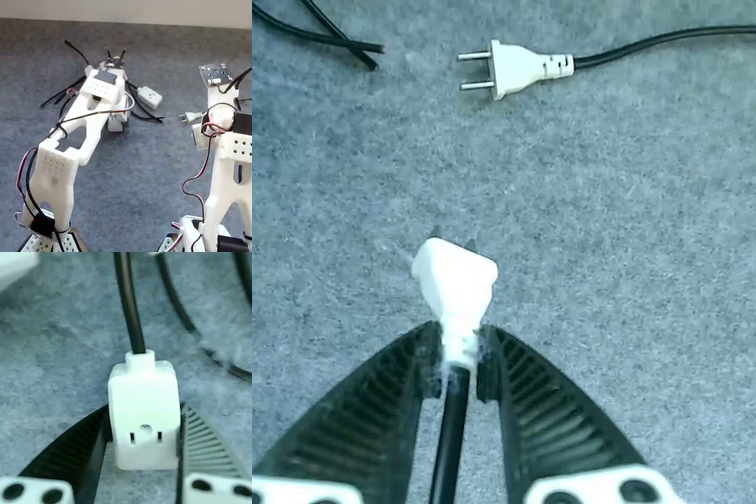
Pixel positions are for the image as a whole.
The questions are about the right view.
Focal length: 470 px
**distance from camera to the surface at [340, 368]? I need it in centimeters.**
22 centimeters from the camera.

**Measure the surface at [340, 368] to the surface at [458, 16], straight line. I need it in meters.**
About 0.17 meters, straight-line.

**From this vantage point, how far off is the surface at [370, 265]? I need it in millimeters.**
The surface at [370, 265] sits about 218 millimeters away.

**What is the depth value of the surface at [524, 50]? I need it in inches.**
8 inches from the camera.

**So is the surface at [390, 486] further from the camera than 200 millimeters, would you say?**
No.

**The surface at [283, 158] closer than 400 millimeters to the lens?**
Yes.

